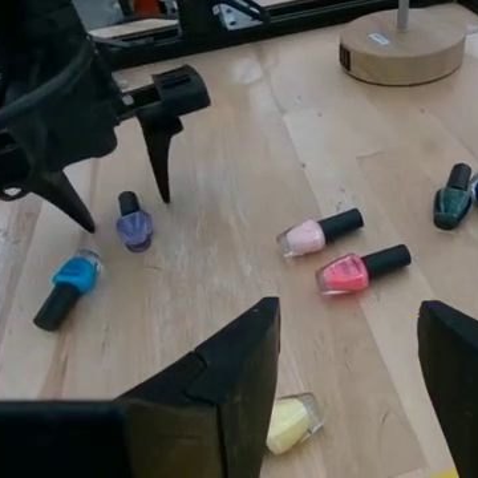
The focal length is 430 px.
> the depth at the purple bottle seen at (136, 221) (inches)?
12.8 in or so.
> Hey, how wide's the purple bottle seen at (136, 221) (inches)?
I'd say 1.0 in.
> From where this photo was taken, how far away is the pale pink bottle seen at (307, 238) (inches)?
Estimated at 11.7 in.
